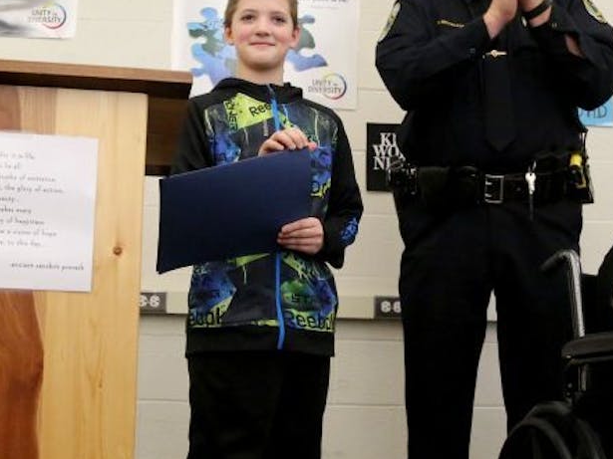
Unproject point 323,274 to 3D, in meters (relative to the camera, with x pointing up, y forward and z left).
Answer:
(-0.09, 1.90, -0.03)

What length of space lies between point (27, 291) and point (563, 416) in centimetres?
95

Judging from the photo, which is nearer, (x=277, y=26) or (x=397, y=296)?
(x=277, y=26)

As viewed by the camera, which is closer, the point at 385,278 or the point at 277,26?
the point at 277,26

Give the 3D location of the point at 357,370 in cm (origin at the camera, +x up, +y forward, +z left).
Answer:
(-44, 293, -16)

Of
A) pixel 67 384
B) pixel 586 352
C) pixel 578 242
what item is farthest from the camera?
pixel 578 242

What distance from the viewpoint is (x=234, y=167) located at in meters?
1.49

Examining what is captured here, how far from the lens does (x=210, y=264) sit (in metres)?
1.84

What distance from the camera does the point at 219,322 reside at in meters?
1.79

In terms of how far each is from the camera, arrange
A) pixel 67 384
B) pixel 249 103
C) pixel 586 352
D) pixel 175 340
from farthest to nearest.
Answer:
pixel 175 340 → pixel 249 103 → pixel 586 352 → pixel 67 384

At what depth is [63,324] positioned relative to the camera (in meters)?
1.15

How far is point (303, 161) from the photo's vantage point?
1.56 m

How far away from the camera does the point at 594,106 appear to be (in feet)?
7.76

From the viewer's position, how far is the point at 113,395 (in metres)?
1.15

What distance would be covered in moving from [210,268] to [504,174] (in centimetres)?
78

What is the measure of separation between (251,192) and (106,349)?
46 centimetres

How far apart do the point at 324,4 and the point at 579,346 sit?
5.78 ft

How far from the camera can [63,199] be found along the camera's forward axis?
1.17 m

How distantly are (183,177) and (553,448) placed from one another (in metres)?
0.77

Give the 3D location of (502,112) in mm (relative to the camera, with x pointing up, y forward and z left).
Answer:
(277, 2255, -462)

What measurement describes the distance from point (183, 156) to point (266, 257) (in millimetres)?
257

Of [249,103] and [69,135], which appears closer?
[69,135]

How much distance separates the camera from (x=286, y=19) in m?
1.98
